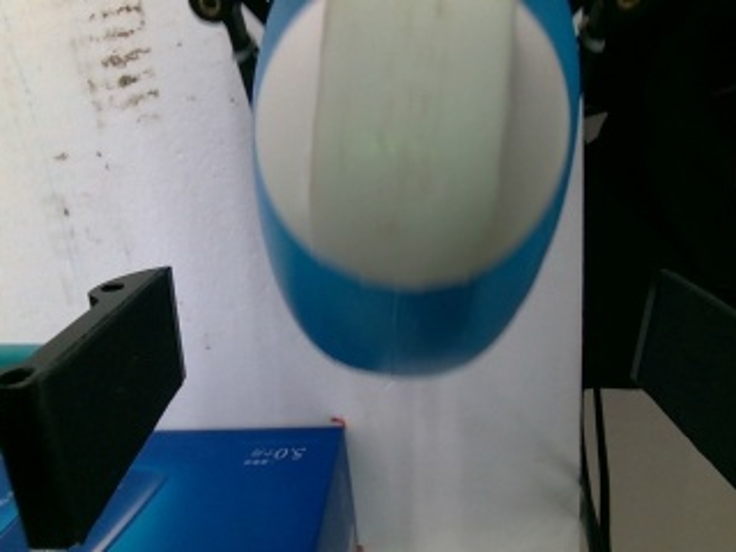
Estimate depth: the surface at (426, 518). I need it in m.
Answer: 0.310 metres
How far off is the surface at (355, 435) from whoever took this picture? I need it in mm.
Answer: 301 millimetres
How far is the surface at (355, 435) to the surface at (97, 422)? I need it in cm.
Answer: 24.2 centimetres
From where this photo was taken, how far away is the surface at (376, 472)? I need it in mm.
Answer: 306 millimetres
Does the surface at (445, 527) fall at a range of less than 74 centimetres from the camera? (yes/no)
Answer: Yes
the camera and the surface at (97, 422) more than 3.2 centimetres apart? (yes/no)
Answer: Yes
